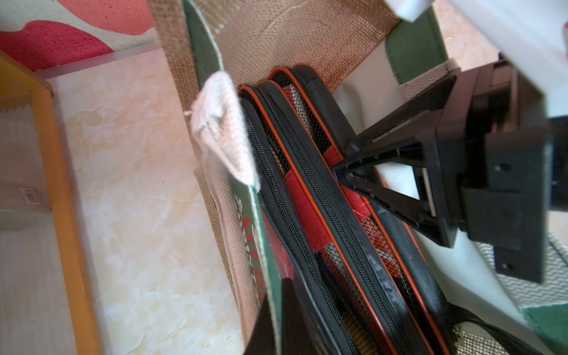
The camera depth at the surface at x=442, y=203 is 97 mm.
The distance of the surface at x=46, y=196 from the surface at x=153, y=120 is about 158 mm.
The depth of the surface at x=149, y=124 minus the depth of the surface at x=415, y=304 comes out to 151 mm.
